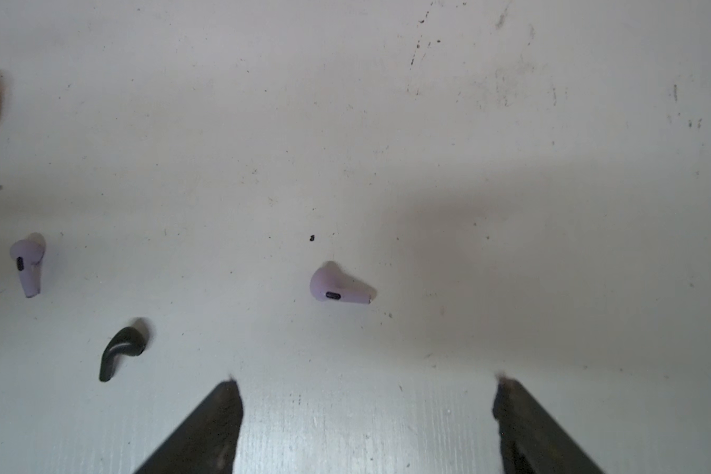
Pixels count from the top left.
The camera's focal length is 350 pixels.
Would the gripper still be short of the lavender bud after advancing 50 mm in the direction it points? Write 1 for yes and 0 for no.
1
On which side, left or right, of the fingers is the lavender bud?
Left
